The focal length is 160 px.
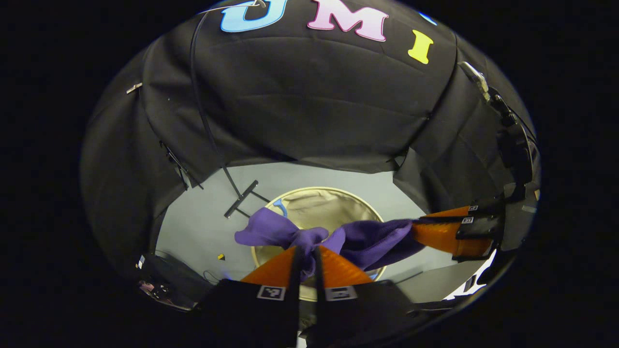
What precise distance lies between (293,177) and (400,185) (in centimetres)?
87.0

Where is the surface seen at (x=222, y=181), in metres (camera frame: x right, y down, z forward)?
(-0.644, 0.042, 1.014)

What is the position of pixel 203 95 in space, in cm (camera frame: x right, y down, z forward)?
(-50.7, -43.3, 51.0)

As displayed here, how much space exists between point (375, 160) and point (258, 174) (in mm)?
875

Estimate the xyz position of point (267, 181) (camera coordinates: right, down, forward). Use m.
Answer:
(-0.297, 0.048, 1.056)

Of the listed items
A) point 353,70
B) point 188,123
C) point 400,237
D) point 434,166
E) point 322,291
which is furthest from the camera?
point 434,166

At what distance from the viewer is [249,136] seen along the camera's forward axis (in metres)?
0.796

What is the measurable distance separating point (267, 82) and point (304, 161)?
2.166ft

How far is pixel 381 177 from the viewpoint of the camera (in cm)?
117.5

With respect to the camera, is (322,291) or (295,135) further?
(295,135)

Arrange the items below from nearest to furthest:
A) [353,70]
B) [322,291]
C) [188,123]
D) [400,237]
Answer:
1. [322,291]
2. [400,237]
3. [353,70]
4. [188,123]

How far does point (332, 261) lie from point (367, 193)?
1.056 meters

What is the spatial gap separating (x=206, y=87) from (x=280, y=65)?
0.358 meters

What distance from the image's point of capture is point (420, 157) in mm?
915

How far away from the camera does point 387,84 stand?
551 millimetres

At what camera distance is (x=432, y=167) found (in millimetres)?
840

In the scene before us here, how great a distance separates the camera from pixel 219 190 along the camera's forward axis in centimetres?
96.8

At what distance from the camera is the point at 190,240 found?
0.716 m

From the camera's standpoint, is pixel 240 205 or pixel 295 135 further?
pixel 240 205

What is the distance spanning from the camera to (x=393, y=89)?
1.876 feet

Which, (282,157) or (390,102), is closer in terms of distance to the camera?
(390,102)

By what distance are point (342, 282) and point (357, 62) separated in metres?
0.755

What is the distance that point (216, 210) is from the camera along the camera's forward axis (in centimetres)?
87.5
